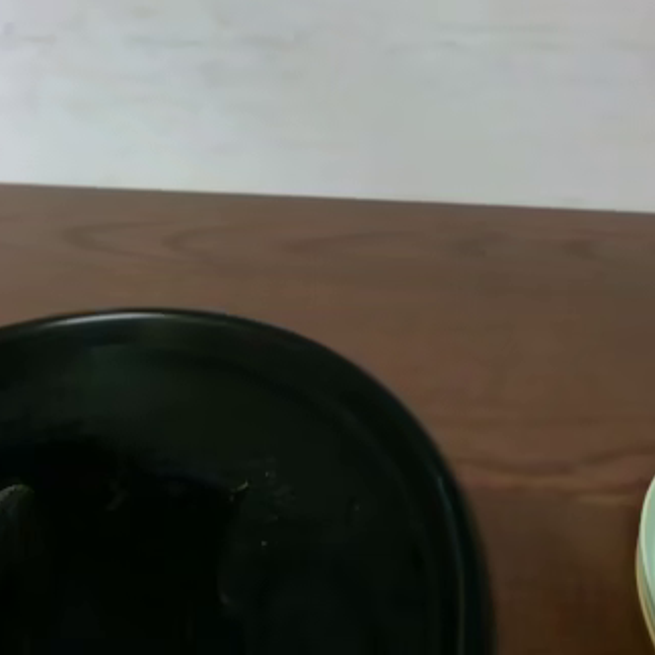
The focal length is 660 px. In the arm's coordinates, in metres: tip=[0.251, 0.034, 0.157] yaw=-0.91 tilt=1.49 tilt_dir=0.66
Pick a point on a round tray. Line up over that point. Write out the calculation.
Round tray: at (118, 359)
Where the gripper would land: below the image
Offset right in the image ≈ -0.146 m
Offset up in the image ≈ 0.262 m
Image right, in the arm's axes = (cos(yaw), sin(yaw)) = (cos(-0.91), sin(-0.91)) = (0.614, -0.790)
Image up, in the arm's axes = (-sin(yaw), cos(yaw)) = (0.790, 0.614)
Move = offset right * image right + offset up * image up = -0.146 * (0.614, -0.790) + 0.262 * (0.790, 0.614) = (0.117, 0.276) m
Goal = tip + move = (0.251, 0.034) + (0.117, 0.276) = (0.368, 0.310) m
Distance to move = sqrt(0.117^2 + 0.276^2) = 0.300 m
Lined up already (within 0.02 m)? 0.300 >= 0.02, so no
